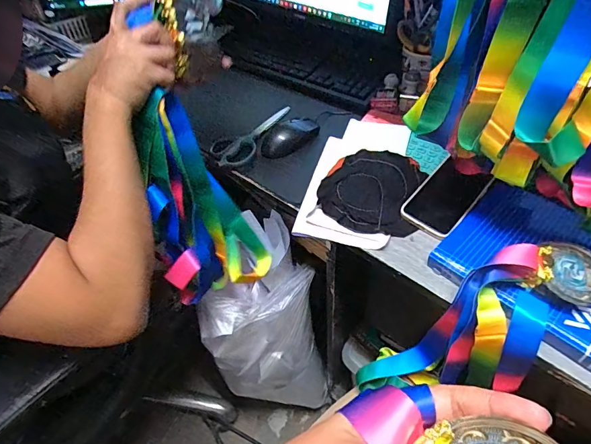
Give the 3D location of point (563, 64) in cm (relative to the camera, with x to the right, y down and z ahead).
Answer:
(22.9, -13.4, 32.7)

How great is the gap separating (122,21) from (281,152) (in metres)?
0.29

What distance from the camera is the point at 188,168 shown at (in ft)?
1.61

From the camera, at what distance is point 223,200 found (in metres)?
0.59

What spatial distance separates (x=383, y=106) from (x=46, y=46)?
0.83 meters

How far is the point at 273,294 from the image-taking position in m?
0.65

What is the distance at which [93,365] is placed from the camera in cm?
60.1

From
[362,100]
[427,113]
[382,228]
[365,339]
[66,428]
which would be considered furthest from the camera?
[365,339]

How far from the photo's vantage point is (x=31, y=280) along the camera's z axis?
1.133ft

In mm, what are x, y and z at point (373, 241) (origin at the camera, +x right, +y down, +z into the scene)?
(103, 26, 506)

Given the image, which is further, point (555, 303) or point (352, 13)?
point (352, 13)

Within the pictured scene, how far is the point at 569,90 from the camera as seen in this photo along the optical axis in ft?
1.09

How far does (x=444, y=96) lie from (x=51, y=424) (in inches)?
27.42

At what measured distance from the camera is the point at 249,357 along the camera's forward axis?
701mm

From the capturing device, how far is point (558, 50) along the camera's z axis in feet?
1.06

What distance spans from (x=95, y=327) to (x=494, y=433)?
0.36 m

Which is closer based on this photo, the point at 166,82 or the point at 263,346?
the point at 166,82

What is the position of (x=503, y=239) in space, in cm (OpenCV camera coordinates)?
(25.4, 2.2, 46.9)

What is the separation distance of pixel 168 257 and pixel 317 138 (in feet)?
1.05

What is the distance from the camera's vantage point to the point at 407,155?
0.60m

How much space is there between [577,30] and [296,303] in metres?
0.51

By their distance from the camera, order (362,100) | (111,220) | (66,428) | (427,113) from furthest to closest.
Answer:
(362,100)
(66,428)
(427,113)
(111,220)

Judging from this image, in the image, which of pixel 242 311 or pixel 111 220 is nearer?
pixel 111 220
